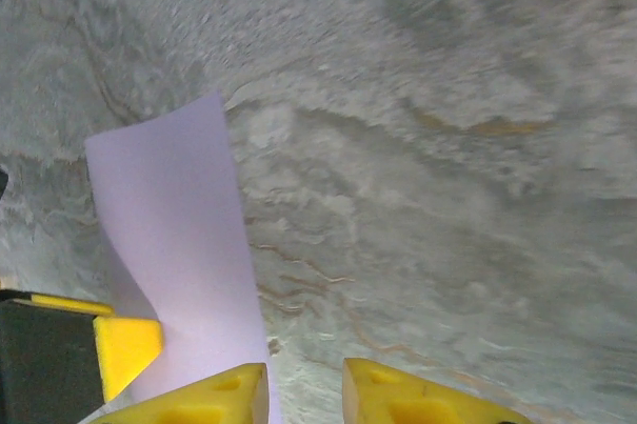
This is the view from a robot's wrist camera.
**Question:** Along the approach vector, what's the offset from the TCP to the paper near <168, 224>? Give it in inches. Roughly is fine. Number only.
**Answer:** 5

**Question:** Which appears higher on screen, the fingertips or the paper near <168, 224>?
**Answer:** the paper near <168, 224>

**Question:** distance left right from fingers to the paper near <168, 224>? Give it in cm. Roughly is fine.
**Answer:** 7 to the left

